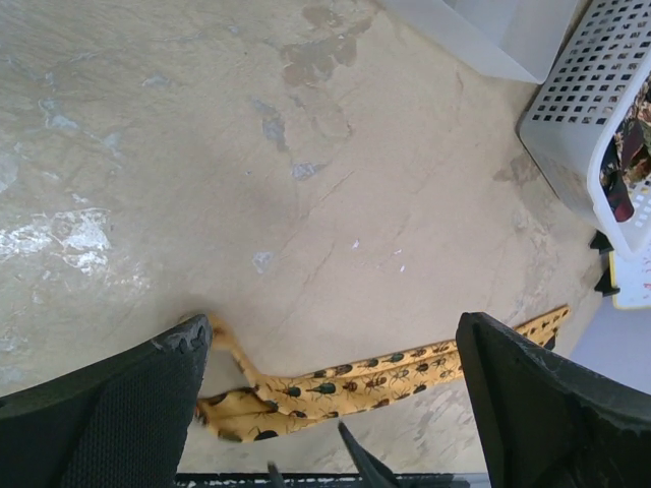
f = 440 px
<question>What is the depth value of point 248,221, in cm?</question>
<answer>29.5 cm</answer>
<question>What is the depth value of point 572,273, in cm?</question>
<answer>66.9 cm</answer>
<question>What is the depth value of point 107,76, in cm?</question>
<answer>22.1 cm</answer>
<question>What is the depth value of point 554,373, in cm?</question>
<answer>8.8 cm</answer>
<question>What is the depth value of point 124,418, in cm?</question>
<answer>9.8 cm</answer>
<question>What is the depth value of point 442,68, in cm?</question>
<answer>34.1 cm</answer>
